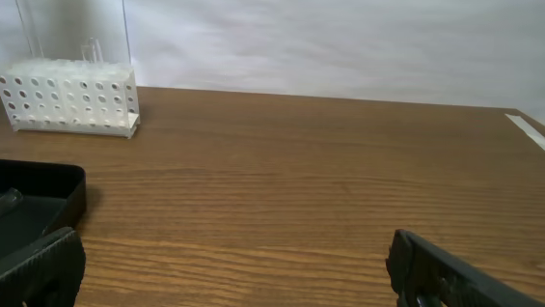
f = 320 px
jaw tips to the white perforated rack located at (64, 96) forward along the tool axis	34.6 cm
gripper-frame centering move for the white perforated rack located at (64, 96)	24.5 cm to the left; 6.6 cm down
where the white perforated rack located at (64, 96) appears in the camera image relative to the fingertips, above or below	above
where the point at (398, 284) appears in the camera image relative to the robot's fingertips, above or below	below
